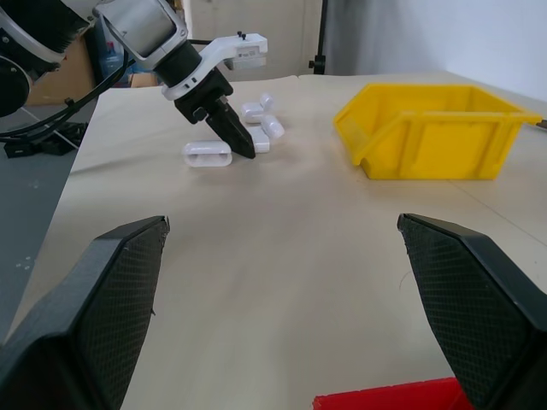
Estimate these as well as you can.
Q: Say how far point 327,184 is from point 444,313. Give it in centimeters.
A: 29.6
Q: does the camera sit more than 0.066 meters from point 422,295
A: Yes.
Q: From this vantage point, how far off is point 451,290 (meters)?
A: 0.075
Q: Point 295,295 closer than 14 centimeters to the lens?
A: No.
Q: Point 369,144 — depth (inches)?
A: 13.5
